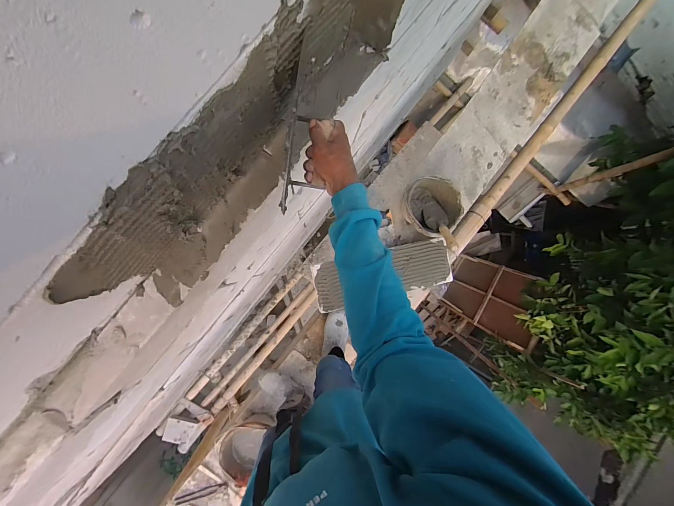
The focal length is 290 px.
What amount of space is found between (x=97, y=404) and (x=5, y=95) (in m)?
0.56

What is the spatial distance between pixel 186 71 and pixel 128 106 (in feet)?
0.23

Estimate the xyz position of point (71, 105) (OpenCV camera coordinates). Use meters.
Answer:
(-0.209, -0.115, 0.227)

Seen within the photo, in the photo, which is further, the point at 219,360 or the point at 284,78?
the point at 219,360

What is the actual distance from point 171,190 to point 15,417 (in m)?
0.47

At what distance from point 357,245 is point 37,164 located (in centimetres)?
32.0

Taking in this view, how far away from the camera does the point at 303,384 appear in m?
1.21

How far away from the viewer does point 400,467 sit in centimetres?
24.7

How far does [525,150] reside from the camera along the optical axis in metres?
1.36

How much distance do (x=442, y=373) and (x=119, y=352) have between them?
55.1cm

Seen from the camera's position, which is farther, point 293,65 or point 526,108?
point 526,108

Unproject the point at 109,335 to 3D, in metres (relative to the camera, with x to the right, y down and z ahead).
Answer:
(-0.410, 0.148, 0.519)

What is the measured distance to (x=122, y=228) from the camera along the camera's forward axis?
37.3 cm

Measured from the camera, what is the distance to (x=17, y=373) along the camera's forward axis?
0.41 metres

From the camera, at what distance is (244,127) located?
0.46m

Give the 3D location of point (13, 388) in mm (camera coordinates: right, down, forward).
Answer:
(-471, 197, 420)

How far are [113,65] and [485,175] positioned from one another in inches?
53.87

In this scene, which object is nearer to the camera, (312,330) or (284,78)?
(284,78)

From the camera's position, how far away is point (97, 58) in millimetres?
218

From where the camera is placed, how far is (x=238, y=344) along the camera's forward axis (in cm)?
269.4

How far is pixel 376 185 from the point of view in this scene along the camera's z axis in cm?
284.4

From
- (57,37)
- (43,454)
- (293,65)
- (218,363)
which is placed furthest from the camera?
(218,363)

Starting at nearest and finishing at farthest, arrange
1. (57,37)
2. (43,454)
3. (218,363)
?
(57,37) < (43,454) < (218,363)
